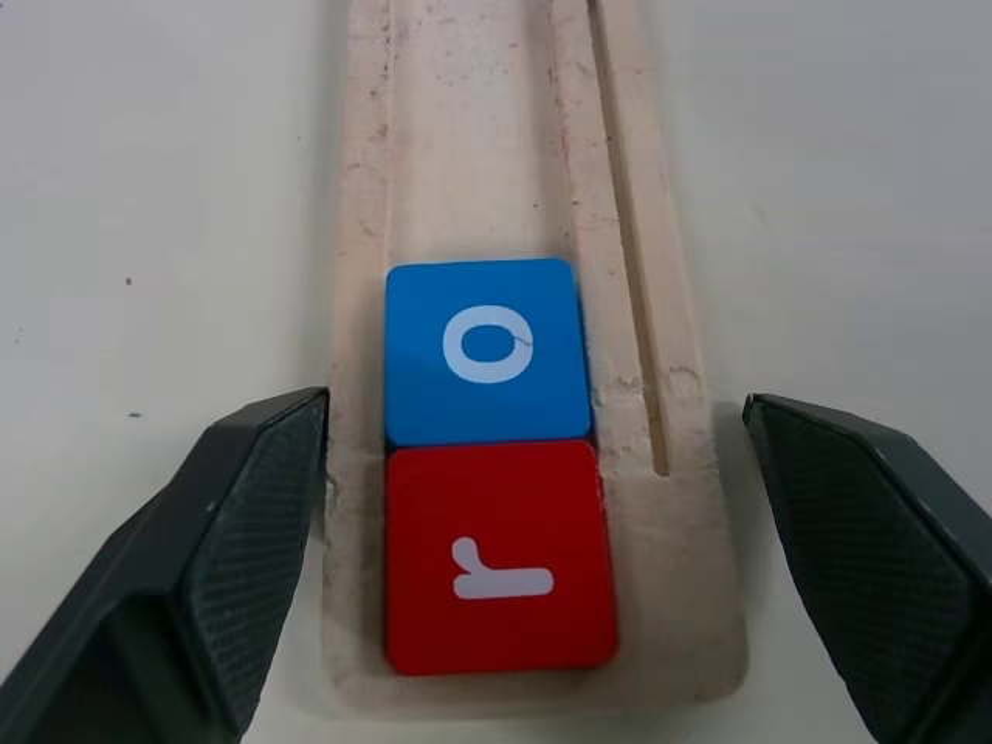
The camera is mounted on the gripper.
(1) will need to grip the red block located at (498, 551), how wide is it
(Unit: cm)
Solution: ~3 centimetres
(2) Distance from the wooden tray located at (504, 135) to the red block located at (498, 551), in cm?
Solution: ~8 centimetres
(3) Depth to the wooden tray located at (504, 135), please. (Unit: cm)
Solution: ~12 centimetres
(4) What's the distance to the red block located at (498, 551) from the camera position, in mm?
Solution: ~85 millimetres
